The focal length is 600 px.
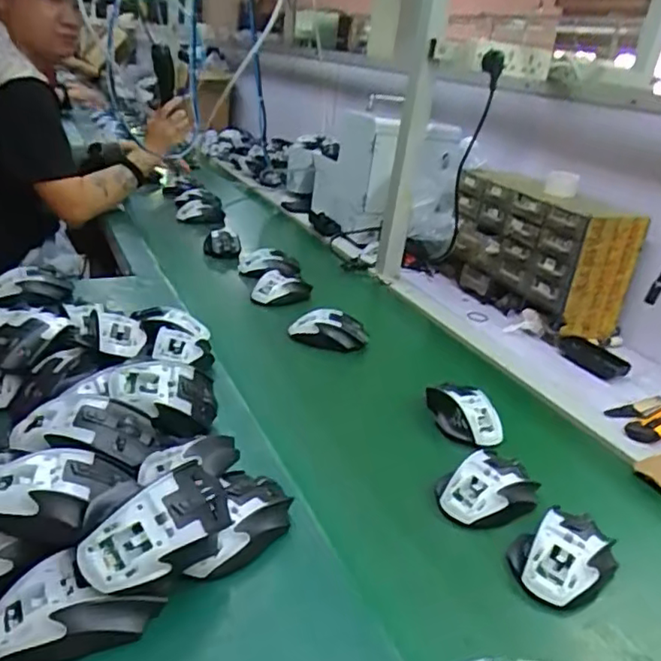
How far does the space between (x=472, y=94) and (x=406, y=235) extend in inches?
11.51

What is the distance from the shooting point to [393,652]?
0.438 metres

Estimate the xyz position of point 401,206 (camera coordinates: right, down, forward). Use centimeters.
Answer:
(13.9, -24.4, 118.8)

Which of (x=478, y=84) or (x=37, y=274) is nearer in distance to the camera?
(x=37, y=274)

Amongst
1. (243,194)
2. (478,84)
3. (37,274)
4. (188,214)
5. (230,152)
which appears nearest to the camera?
(37,274)

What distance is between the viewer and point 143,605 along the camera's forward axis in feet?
1.404

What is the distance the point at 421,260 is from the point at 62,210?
92.2 cm

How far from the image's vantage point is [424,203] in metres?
1.163

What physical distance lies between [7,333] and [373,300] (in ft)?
2.319

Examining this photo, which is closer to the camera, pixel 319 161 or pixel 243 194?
pixel 319 161

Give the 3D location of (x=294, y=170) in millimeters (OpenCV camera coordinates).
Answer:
(-93, -420, 1583)

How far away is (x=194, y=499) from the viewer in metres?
0.451

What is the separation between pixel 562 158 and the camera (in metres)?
1.280

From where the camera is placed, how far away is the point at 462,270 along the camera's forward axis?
1.195m

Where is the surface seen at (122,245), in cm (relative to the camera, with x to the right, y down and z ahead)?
(-43.5, -17.8, 126.1)

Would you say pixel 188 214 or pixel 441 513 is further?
pixel 188 214

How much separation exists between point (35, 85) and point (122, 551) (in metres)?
1.379

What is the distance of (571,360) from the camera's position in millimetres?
968

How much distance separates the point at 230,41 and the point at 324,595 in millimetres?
2199

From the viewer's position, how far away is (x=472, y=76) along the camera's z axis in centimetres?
109.2

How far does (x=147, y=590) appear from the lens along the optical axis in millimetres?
424

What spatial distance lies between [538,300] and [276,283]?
0.445 metres

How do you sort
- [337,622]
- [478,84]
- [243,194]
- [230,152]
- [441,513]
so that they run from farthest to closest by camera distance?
[230,152], [243,194], [478,84], [441,513], [337,622]
